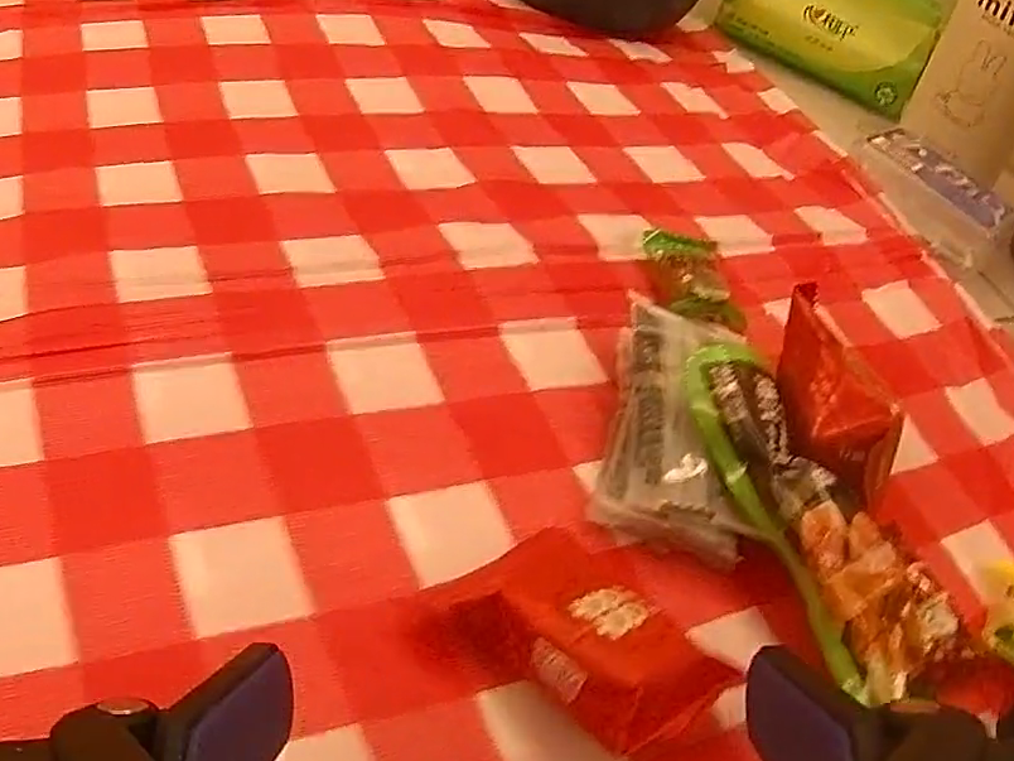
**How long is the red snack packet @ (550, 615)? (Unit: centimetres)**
5.8 cm.

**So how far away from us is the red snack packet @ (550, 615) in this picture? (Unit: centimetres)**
19.8 cm.

